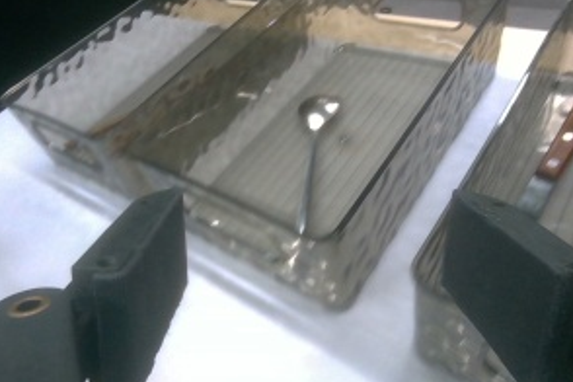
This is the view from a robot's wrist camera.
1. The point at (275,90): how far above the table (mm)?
Its height is 16mm.
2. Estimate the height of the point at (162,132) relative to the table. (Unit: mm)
It's 52mm up.
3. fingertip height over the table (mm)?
The tips are 149mm up.
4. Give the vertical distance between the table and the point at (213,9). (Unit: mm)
Its height is 18mm.
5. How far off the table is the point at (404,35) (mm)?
It's 18mm up.
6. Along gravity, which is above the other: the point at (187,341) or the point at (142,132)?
It's the point at (142,132).
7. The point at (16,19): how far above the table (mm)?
Its height is 49mm.
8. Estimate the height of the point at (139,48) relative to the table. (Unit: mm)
Its height is 33mm.
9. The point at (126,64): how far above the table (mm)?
Its height is 28mm.
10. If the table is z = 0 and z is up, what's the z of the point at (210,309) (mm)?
Its height is 0mm.
